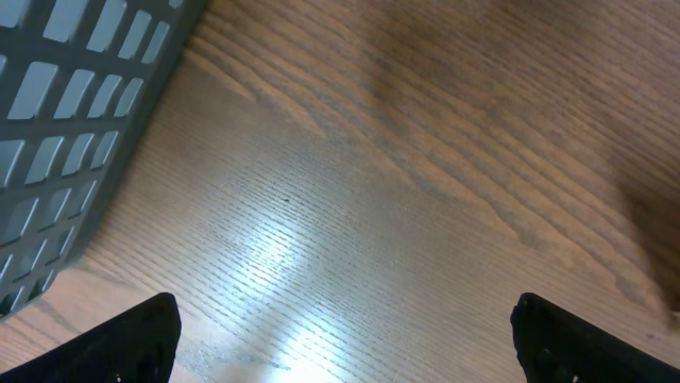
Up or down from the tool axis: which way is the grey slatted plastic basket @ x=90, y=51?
up

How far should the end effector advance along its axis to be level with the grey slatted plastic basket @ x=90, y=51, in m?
0.096m

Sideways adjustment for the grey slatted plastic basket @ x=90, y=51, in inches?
left by 4.5in

